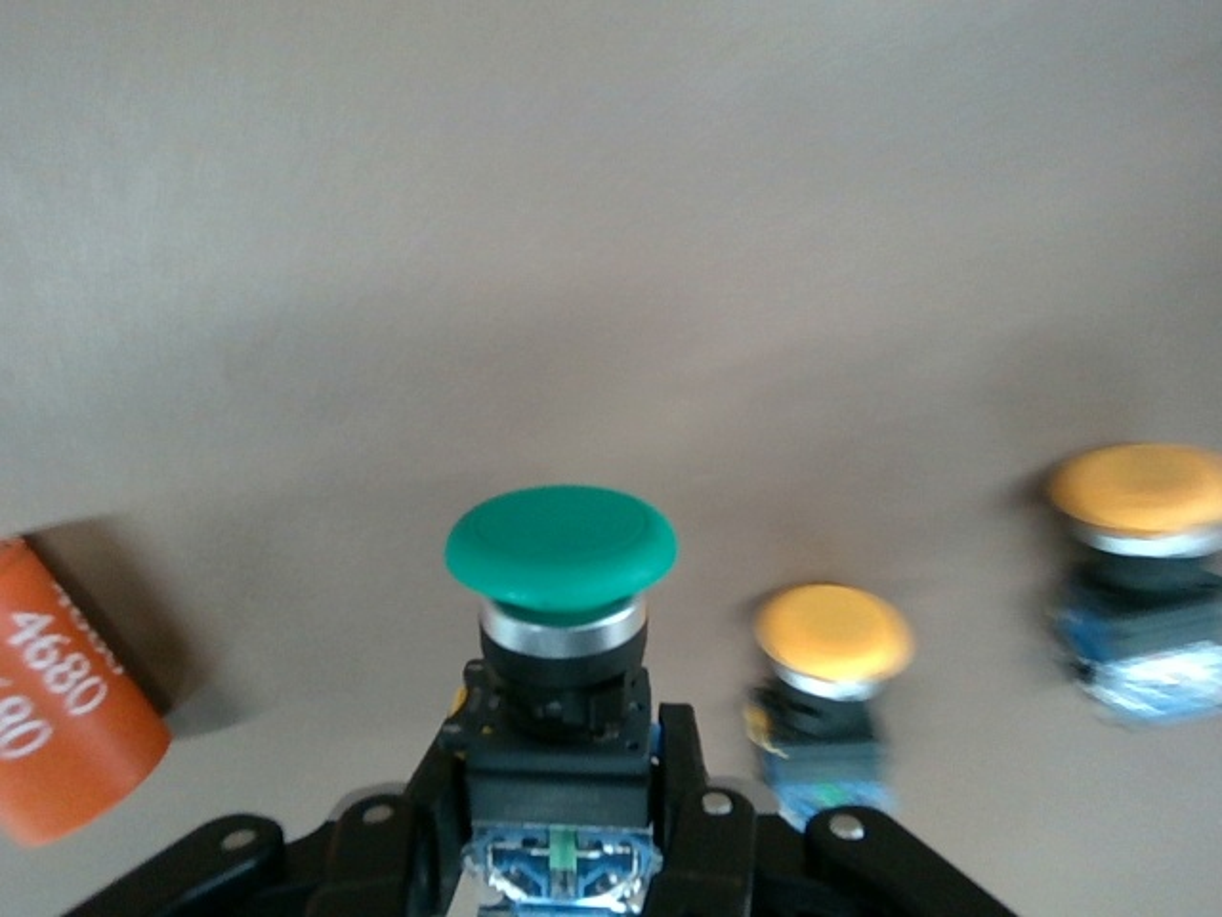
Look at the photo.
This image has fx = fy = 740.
1. To grasp the green-capped button at column 558, row 553, what opening width is needed (centimeters)?
3.7 centimetres
2. Is the orange cylinder or the green-capped button at column 558, row 553 the nearer one?
the green-capped button
